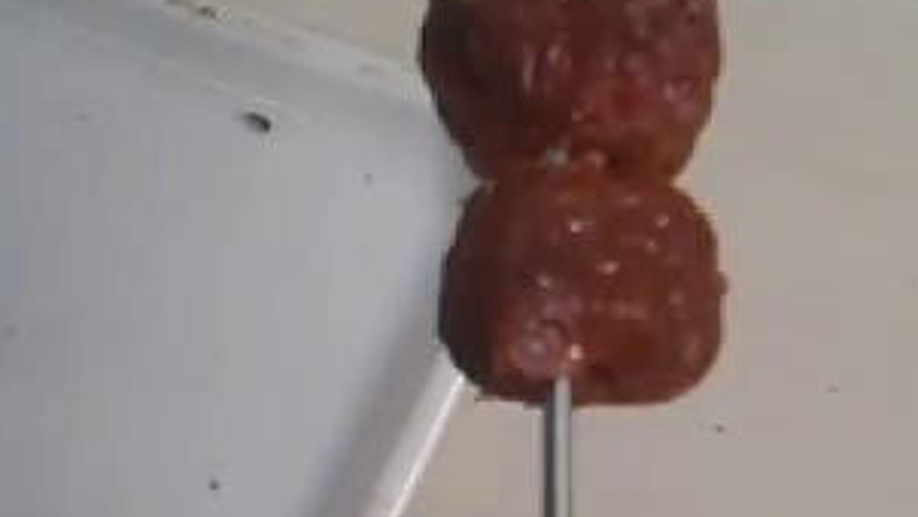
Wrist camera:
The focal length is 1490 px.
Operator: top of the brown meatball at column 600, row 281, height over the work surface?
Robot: 15.2 cm
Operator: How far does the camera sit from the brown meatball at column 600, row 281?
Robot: 11.0 cm
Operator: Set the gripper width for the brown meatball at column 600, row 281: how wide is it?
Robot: 2.1 cm
